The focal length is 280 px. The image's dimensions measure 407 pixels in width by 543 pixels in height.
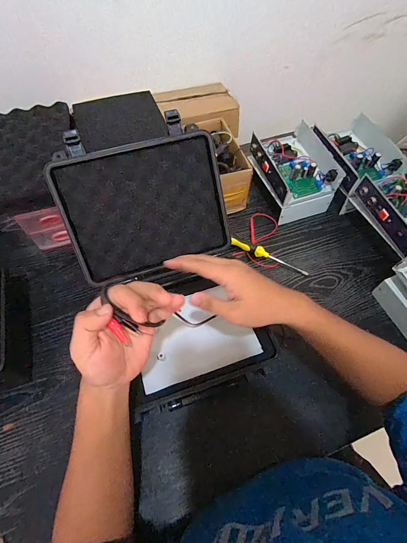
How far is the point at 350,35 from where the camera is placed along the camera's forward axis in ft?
3.97

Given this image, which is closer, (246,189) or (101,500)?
(101,500)

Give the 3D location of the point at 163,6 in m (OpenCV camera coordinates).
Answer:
(-0.181, -1.206, 1.268)

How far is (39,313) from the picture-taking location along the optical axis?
1.955ft

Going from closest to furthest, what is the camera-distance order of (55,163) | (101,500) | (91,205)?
(101,500) < (55,163) < (91,205)

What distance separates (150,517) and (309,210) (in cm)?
70.7

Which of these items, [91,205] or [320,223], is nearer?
[91,205]

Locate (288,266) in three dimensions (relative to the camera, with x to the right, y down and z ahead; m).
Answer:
(0.194, -0.012, 0.639)

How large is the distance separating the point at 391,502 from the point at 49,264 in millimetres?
696

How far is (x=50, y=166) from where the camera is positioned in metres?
0.44

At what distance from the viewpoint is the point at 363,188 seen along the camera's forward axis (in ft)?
2.04

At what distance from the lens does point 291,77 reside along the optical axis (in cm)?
143.1

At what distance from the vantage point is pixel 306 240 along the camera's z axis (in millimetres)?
698

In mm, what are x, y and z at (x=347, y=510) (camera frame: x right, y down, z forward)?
(146, 241, 281)

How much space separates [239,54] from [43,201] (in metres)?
1.36

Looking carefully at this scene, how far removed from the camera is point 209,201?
521mm

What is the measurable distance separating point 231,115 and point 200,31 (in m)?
0.73

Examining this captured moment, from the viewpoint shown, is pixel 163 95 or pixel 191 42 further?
pixel 191 42

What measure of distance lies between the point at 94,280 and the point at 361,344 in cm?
43.6

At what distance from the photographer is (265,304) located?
345 millimetres

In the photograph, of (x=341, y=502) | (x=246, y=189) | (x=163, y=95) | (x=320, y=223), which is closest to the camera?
(x=341, y=502)

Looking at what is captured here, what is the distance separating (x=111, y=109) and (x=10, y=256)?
0.41m

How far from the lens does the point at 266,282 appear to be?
1.170 ft
